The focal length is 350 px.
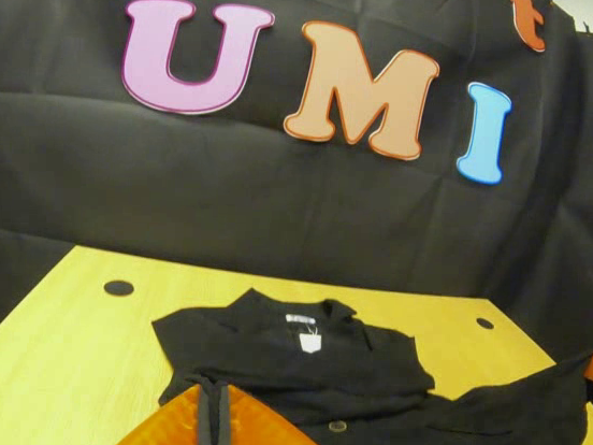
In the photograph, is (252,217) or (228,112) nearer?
(228,112)

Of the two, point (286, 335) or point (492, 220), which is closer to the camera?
point (286, 335)

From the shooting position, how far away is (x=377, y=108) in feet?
2.230

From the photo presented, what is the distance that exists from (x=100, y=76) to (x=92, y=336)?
1.854 feet

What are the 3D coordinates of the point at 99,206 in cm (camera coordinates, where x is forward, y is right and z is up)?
(62.5, -40.9, 4.1)

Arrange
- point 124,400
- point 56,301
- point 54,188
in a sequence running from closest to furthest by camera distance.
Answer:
point 124,400
point 56,301
point 54,188

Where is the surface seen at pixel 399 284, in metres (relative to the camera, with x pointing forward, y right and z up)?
(0.845, 0.272, -0.175)

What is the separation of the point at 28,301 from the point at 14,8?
2.515 ft

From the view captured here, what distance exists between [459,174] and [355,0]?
1.694 ft

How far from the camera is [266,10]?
22.86 inches

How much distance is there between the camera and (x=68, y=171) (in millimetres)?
585

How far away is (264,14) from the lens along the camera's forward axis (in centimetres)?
58.0

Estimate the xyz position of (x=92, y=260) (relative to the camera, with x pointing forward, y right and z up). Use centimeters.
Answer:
(57.2, -39.2, -8.4)

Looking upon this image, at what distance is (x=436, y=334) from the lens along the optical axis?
0.620 meters

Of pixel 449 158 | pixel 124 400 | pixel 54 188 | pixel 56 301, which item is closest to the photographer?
pixel 124 400

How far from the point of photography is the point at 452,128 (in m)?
0.733

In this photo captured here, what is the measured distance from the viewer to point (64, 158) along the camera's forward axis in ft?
1.886

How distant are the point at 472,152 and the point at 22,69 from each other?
1070mm

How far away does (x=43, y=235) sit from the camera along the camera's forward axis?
606mm

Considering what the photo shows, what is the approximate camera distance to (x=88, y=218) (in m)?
0.626

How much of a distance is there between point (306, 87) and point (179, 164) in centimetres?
31.3

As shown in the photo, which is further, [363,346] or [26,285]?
[26,285]

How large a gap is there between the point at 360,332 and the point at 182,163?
0.485 m
